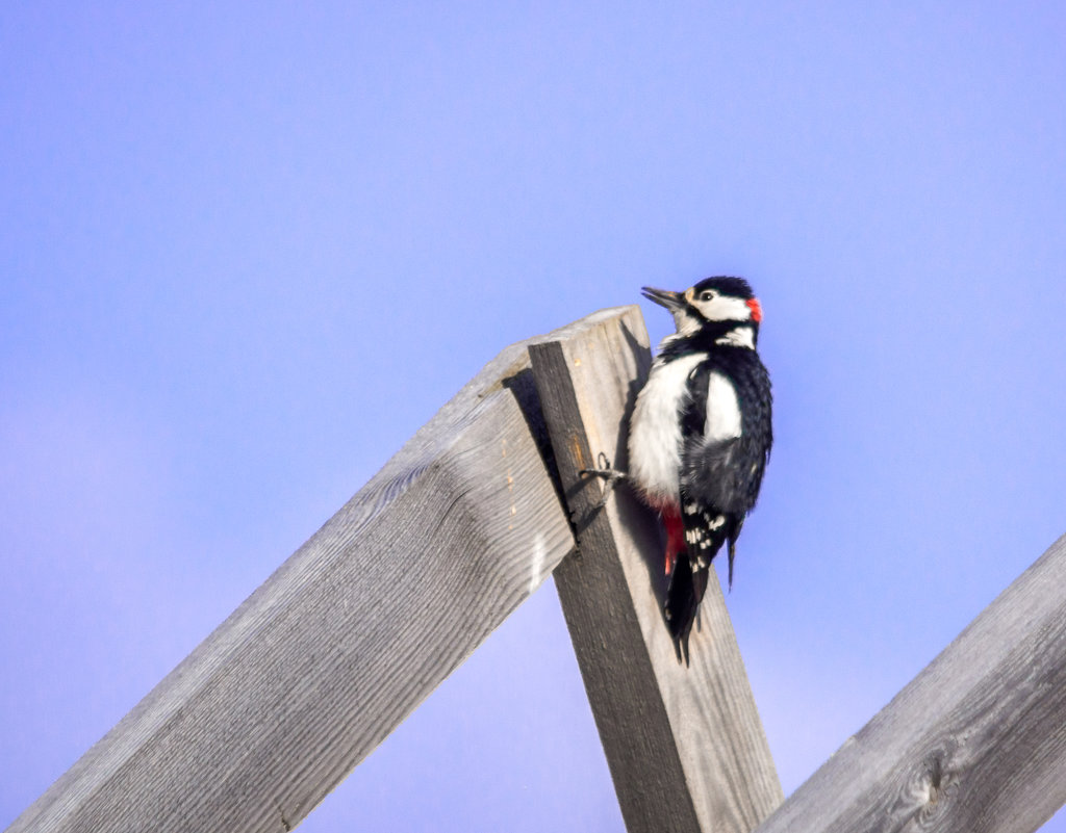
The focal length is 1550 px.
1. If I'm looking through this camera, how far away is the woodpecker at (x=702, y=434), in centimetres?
84.2 cm
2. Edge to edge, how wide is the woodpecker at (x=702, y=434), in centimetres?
7.7 cm
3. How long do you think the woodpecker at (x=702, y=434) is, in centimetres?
21.0 cm
